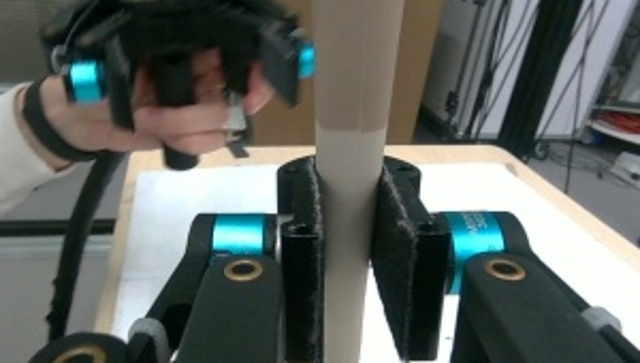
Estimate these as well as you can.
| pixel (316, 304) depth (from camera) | 7.9 cm |
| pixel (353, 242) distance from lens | 9.7 cm |
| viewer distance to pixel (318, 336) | 8.1 cm |
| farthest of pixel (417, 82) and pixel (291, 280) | pixel (417, 82) |
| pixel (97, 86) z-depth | 18.9 cm |
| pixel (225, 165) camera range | 60.7 cm |
